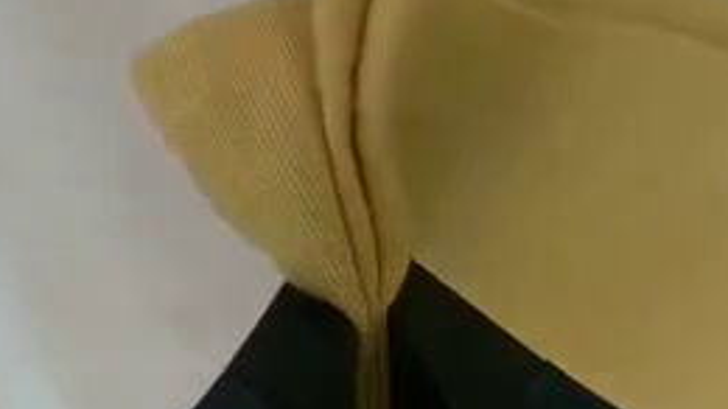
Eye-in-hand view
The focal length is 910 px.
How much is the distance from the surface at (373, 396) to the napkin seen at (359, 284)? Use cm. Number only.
1
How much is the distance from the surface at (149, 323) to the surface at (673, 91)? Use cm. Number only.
15
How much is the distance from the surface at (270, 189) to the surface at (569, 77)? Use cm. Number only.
11
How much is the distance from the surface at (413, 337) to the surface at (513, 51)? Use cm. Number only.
12
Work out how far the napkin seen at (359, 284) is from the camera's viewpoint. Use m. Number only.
0.10
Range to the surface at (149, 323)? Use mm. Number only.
262
